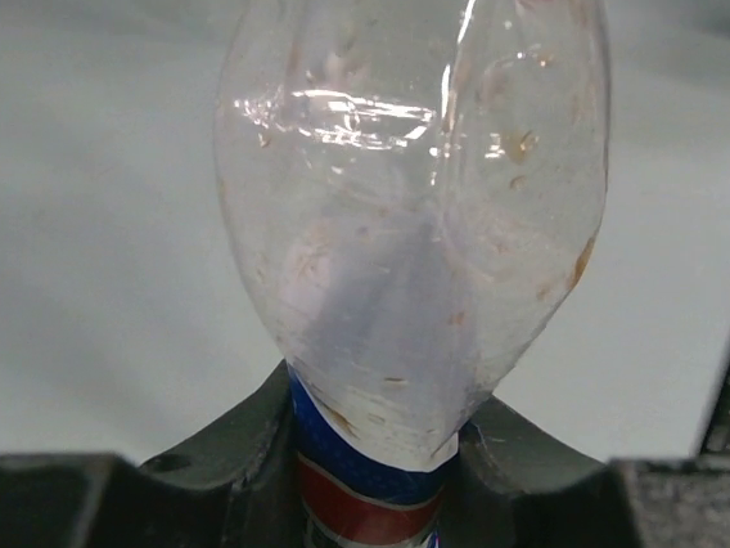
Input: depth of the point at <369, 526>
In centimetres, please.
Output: Roughly 9.8 centimetres.
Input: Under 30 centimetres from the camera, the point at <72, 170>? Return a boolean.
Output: false
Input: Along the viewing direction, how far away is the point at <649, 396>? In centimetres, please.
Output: 29.8 centimetres or so.
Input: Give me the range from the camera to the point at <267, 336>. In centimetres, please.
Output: I'd say 34.9 centimetres.
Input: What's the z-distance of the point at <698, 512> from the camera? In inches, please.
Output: 1.2 inches.
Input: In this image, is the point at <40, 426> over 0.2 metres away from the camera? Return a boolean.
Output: true
